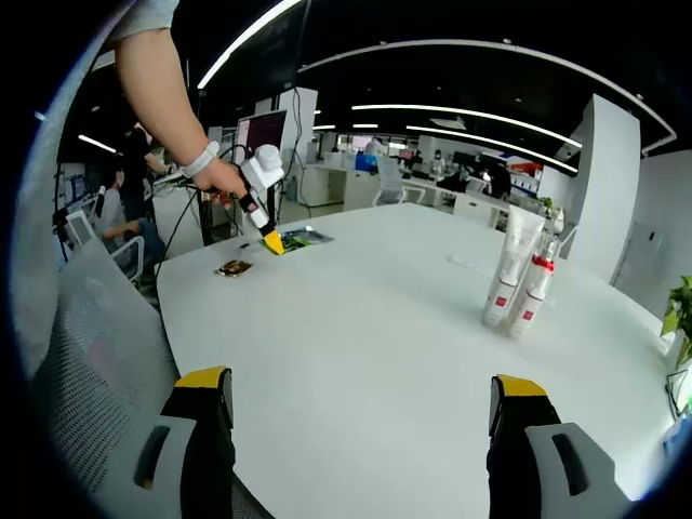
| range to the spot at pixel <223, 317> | 27.7 cm |
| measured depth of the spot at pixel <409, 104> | 411.2 cm |
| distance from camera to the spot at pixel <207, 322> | 26.1 cm |
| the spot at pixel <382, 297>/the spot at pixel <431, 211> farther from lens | the spot at pixel <431, 211> |
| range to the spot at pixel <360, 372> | 23.4 cm |
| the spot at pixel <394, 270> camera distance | 45.4 cm |
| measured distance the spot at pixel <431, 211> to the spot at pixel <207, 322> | 104.0 cm |
